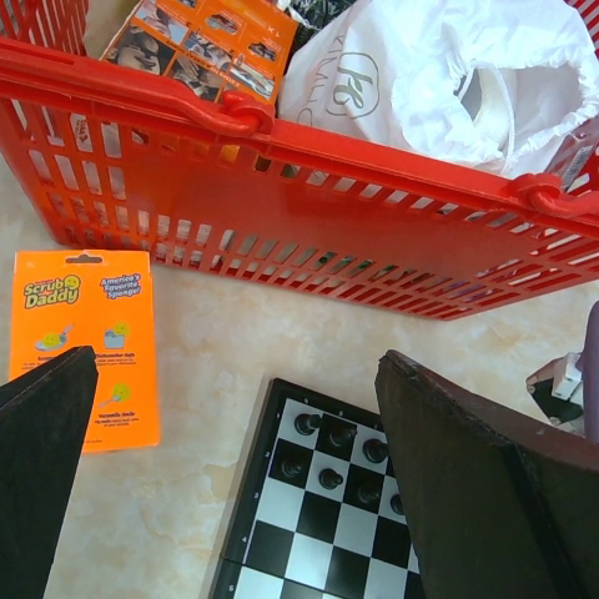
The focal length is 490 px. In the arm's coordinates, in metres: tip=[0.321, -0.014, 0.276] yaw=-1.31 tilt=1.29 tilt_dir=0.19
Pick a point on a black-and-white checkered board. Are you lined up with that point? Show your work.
Black-and-white checkered board: at (313, 542)
Where the gripper would land if lowered straight down: (156, 454)
Error right in the picture ≈ 0.120 m
Error up in the picture ≈ -0.062 m
Picture right, in the arm's axes = (cos(yaw), sin(yaw)) = (cos(-1.31), sin(-1.31)) = (0.258, -0.966)
Picture up, in the arm's axes = (-sin(yaw), cos(yaw)) = (0.966, 0.258)
Move = error right * picture right + error up * picture up = 0.120 * (0.258, -0.966) + (-0.062) * (0.966, 0.258) = (-0.029, -0.132) m
New position = tip + move = (0.321, -0.014) + (-0.029, -0.132) = (0.292, -0.146) m
Distance to move = sqrt((-0.029)^2 + (-0.132)^2) = 0.135 m
Lined up (within 0.02 m)? 0.135 >= 0.02, so no
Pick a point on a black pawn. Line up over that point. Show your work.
Black pawn: at (330, 479)
Where the gripper would land if lowered straight down: (156, 454)
Error right in the picture ≈ 0.134 m
Error up in the picture ≈ -0.017 m
Picture right, in the arm's axes = (cos(yaw), sin(yaw)) = (cos(-1.31), sin(-1.31)) = (0.258, -0.966)
Picture up, in the arm's axes = (-sin(yaw), cos(yaw)) = (0.966, 0.258)
Move = error right * picture right + error up * picture up = 0.134 * (0.258, -0.966) + (-0.017) * (0.966, 0.258) = (0.018, -0.134) m
New position = tip + move = (0.321, -0.014) + (0.018, -0.134) = (0.339, -0.148) m
Distance to move = sqrt(0.018^2 + (-0.134)^2) = 0.135 m
Already lined up (within 0.02 m)? 0.135 >= 0.02, so no
